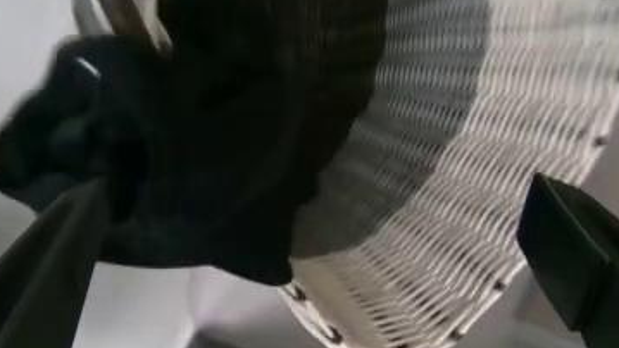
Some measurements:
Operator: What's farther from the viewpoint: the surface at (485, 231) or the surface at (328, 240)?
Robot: That would be the surface at (328, 240).
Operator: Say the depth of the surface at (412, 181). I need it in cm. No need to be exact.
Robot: Depth: 49 centimeters.
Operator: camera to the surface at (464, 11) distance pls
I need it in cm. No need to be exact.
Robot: The camera is 50 centimeters from the surface at (464, 11).
